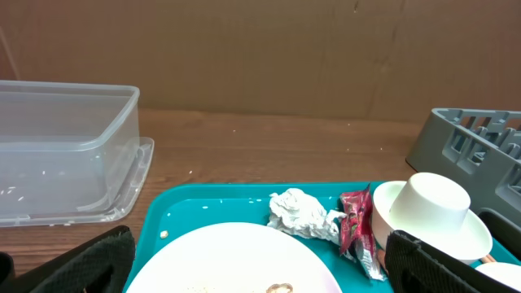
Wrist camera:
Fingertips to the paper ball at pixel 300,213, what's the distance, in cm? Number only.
21.6

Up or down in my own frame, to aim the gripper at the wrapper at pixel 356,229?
down

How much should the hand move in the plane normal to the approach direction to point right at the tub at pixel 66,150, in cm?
left by 18.6, then down by 4.1

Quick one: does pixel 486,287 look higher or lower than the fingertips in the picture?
Lower

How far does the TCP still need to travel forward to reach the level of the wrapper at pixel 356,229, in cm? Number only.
13.7

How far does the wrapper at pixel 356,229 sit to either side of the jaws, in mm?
right by 99

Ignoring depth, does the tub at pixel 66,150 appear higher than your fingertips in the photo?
Yes

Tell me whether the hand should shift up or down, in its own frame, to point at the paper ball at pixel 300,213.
down

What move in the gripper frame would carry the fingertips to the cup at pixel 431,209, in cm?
right by 16.8, then down by 9.6, then forward by 13.5

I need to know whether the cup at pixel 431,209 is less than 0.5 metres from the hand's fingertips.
Yes

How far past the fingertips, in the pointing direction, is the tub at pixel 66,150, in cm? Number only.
15.2

